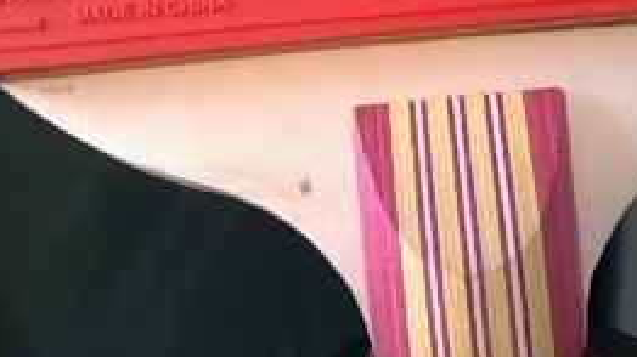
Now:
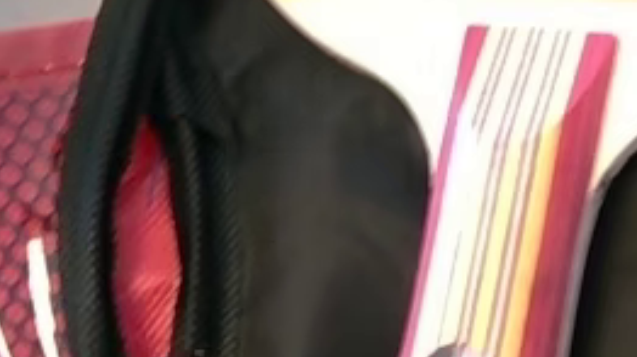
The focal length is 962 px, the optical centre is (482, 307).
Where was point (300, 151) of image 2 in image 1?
out of view
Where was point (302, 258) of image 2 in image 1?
out of view
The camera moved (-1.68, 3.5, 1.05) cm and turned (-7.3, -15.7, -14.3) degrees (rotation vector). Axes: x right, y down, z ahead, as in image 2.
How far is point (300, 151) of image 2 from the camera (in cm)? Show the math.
Same point in image 1: out of view, so can't triangulate
Depth by eye ~ 17.7 cm
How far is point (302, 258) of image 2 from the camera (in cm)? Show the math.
Same point in image 1: out of view, so can't triangulate
Depth by eye ~ 17.6 cm
